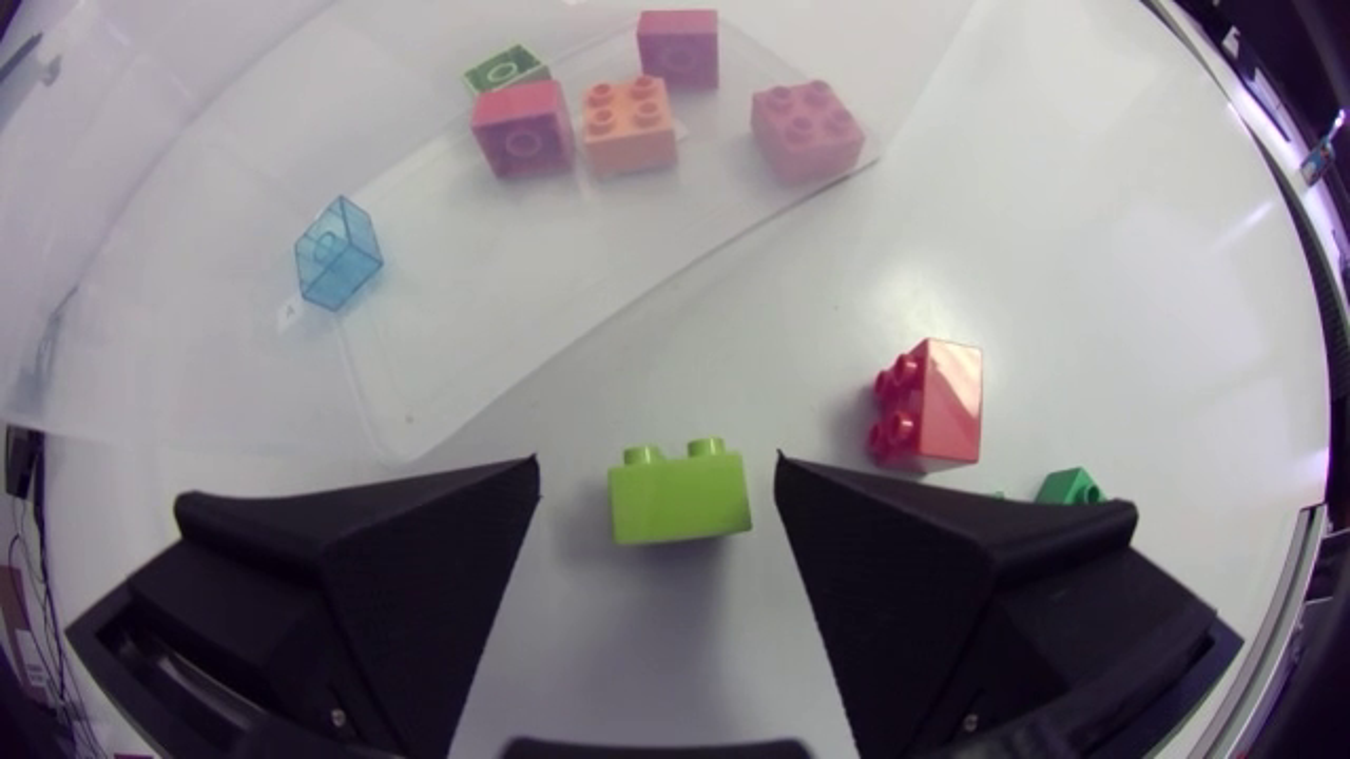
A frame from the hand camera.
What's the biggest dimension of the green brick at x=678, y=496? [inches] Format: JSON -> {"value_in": 1.2}
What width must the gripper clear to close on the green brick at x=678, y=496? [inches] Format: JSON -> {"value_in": 0.7}
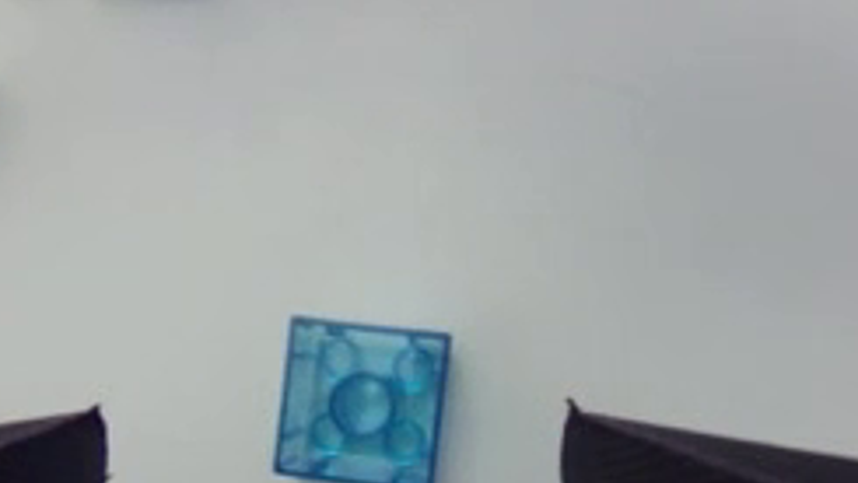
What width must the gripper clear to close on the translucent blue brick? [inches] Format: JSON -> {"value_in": 1.2}
